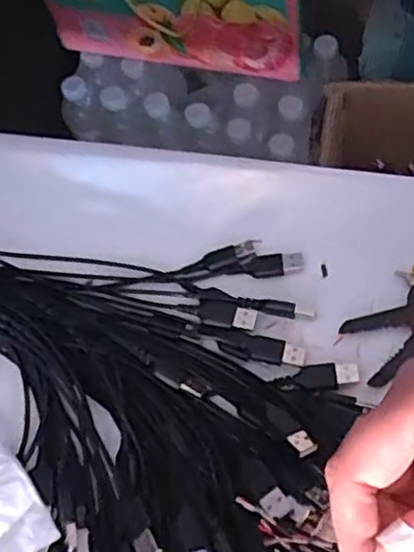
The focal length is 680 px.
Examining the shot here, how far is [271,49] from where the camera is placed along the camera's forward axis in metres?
0.813

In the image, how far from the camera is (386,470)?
0.221 m

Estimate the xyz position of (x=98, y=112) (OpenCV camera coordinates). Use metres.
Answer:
(-0.141, -0.215, 0.909)

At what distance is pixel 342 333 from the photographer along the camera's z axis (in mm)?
390

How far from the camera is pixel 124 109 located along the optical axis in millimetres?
892

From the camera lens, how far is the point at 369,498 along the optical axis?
0.223 metres

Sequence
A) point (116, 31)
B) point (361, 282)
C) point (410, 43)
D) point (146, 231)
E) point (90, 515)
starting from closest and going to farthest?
point (90, 515)
point (361, 282)
point (146, 231)
point (410, 43)
point (116, 31)

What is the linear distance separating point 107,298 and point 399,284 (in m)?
0.177

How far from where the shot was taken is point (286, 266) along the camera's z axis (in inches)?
16.41

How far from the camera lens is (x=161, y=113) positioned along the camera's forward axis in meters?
0.890

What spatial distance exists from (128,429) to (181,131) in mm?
571

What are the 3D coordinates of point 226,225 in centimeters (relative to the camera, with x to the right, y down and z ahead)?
(1.3, -3.3, 44.2)

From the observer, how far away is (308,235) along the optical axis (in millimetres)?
423

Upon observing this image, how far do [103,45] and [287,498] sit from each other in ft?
2.360

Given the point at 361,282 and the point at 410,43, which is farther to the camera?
the point at 410,43

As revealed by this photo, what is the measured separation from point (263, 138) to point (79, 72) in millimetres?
283

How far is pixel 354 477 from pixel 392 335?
0.172m

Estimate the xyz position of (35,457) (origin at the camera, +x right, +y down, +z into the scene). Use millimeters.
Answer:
(-91, 98, 376)

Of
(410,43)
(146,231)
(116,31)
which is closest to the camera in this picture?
(146,231)

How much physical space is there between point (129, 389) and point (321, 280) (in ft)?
0.429

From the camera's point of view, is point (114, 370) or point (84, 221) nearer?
point (114, 370)

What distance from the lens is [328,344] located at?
0.391 metres

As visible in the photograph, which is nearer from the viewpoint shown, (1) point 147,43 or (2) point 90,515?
(2) point 90,515
